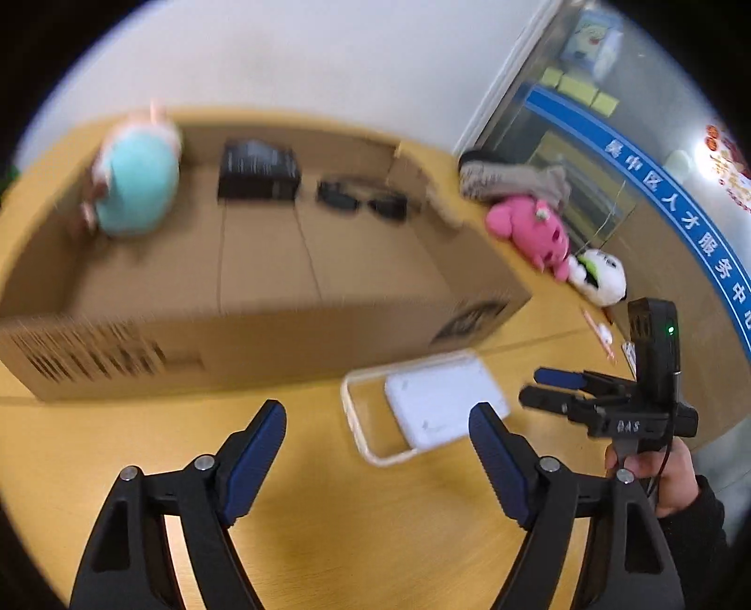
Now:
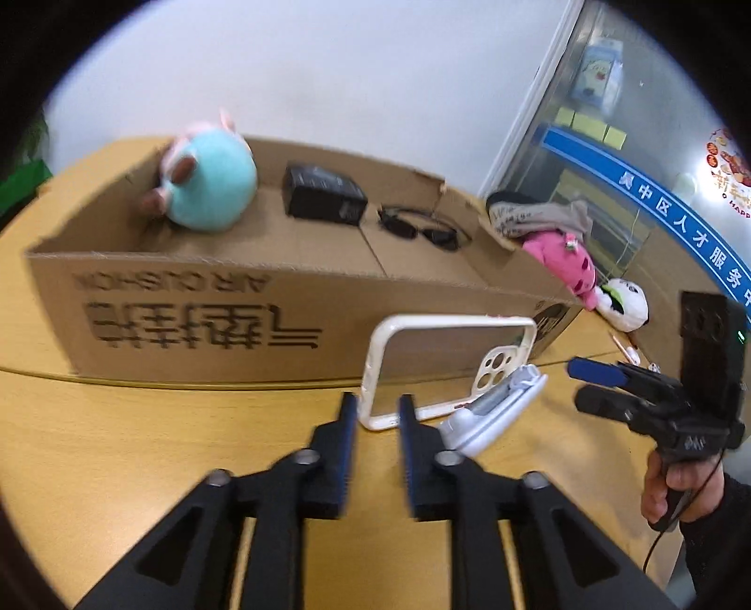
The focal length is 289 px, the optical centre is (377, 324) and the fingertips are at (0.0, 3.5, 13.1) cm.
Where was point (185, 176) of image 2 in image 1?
[103, 196]
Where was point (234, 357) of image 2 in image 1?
[148, 381]
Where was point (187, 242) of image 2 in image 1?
[119, 250]
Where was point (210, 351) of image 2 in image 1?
[126, 379]
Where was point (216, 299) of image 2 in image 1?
[110, 346]
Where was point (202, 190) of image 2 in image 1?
[122, 203]
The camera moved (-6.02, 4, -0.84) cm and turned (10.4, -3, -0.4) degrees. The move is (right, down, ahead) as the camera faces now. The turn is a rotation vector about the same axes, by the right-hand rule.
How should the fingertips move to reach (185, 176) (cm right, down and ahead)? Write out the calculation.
Match in image 1: (103, 196)
Lens distortion: too large to triangulate
Depth ≈ 15.8 cm
Right of the camera ≈ -14.3 cm
Down from the camera ≈ -11.0 cm
From the fingertips = (right, down, depth) − fingertips = (-14.3, -11.0, 15.8) − (0.0, 3.5, 13.1) = (-14.3, -14.5, 2.7) cm
Between the fingers? no
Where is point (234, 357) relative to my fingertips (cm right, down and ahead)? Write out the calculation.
Match in image 1: (148, 381)
Lens distortion: too large to triangulate
Depth ≈ 14.0 cm
Right of the camera ≈ -7.6 cm
Down from the camera ≈ 1.7 cm
From the fingertips = (right, down, depth) − fingertips = (-7.6, 1.7, 14.0) − (0.0, 3.5, 13.1) = (-7.6, -1.8, 0.9) cm
Between the fingers? no
